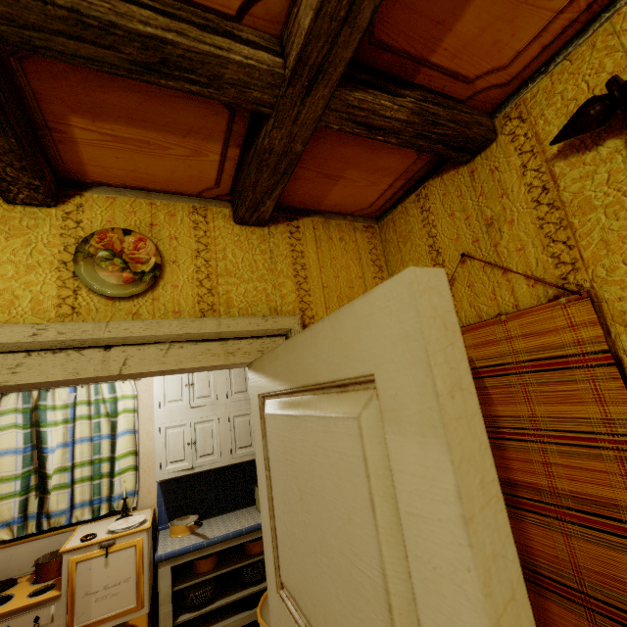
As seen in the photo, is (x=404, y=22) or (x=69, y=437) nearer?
(x=404, y=22)

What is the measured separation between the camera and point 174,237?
1.40 m

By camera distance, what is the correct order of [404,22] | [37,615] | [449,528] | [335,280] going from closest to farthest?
[449,528] < [404,22] < [335,280] < [37,615]

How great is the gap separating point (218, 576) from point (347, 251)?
3.52m

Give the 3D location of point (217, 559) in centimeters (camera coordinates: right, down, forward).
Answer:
(-92, 237, 302)

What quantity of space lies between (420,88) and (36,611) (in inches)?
155

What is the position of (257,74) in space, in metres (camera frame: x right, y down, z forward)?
(-0.15, -0.65, 0.85)

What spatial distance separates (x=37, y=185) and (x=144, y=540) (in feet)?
9.27

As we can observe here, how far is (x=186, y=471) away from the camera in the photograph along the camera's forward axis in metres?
3.00

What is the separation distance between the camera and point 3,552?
2674mm

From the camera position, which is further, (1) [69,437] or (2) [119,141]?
(1) [69,437]

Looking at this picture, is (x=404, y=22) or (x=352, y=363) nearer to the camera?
(x=352, y=363)

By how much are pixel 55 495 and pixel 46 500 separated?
64 millimetres

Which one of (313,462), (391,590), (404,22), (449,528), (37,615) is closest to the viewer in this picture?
(449,528)

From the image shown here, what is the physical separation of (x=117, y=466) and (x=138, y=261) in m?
2.76

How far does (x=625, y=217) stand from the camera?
0.89 m

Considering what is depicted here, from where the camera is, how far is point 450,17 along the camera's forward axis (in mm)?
884

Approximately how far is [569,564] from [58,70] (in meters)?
2.15

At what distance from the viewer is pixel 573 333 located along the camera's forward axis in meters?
0.99

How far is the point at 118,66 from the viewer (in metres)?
0.78

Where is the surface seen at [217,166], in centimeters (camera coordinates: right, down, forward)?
(-40, -62, 131)

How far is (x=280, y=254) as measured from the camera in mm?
1593

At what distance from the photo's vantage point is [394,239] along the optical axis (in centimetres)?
179
